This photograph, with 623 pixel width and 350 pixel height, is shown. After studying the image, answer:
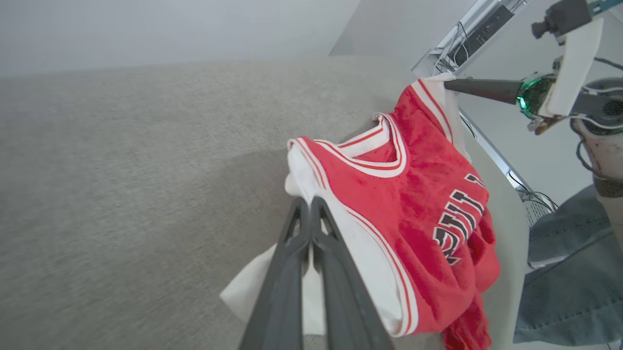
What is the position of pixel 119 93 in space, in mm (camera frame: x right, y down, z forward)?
(-167, -66, 206)

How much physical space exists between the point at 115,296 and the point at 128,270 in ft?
0.050

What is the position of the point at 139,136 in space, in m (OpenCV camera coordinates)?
(-0.137, -0.025, 0.192)

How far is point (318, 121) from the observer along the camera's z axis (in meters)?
0.290

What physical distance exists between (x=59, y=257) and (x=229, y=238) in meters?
0.097

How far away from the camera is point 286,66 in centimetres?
32.6

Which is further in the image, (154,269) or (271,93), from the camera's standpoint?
(271,93)

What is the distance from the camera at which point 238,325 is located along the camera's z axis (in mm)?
152

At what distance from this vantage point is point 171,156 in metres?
0.192

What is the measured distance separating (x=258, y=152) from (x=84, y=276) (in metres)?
0.148

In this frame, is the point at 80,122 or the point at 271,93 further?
the point at 271,93

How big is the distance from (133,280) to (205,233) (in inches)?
1.92

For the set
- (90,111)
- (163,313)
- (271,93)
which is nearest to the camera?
(163,313)

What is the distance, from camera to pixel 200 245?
16.6 cm

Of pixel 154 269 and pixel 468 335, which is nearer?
pixel 154 269

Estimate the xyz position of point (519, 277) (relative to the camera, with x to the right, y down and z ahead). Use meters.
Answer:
(0.302, 0.158, 0.333)

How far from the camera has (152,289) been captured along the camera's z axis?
0.143 metres

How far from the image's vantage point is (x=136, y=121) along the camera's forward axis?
197mm

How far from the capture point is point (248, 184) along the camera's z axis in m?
0.206

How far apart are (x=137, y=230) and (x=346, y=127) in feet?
0.787

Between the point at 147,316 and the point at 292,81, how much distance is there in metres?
0.276

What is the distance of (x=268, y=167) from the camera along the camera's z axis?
224 mm

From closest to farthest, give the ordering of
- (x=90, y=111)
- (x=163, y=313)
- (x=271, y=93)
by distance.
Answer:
1. (x=163, y=313)
2. (x=90, y=111)
3. (x=271, y=93)
